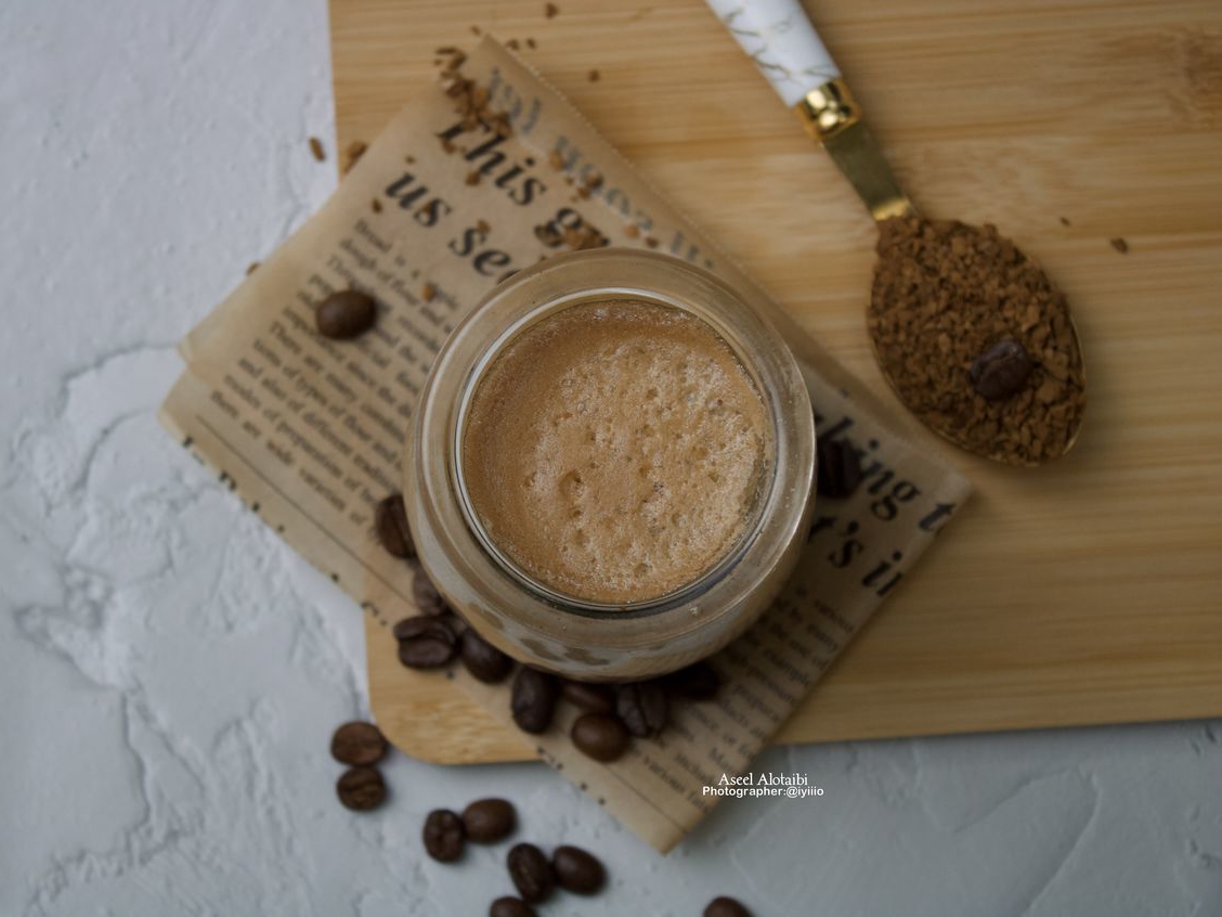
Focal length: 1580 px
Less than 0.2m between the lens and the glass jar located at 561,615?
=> no
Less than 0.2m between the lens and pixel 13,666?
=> no
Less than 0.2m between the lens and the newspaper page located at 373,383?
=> no
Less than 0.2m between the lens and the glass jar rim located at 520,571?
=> no
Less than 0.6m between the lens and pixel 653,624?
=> yes
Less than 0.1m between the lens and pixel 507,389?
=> no
